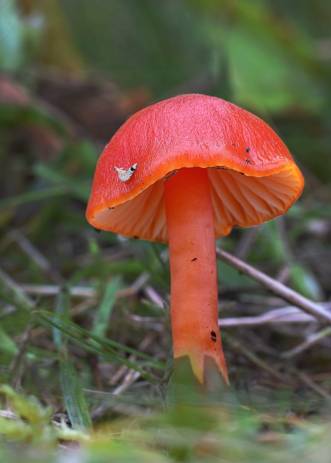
<question>Is the breadth of the mushroom located at [193, 198] smaller than 100 millimeters? Answer yes or no.</question>
<answer>yes</answer>
<question>Teleop here, how wide is the mushroom stem located at [193, 269] so I can set the jaws? Answer in a sentence.</question>
<answer>It measures about 10 millimeters.</answer>
<question>Planning a pinch grasp on the grass blade located at [73, 394]: how wide is it? Answer in a sentence.</question>
<answer>That'd be about 4 millimeters.</answer>
